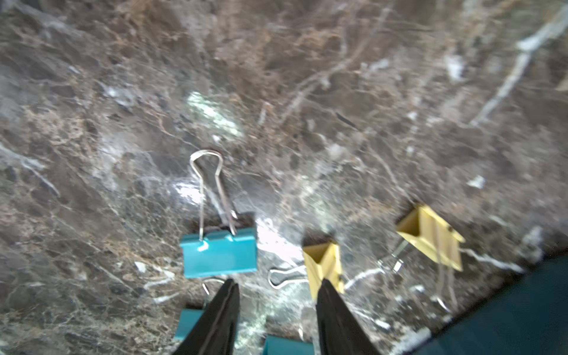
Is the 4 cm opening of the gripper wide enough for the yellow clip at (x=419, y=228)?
Yep
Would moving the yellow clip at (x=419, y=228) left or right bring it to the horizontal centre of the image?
Left
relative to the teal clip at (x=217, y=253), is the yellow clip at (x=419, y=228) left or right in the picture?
Right
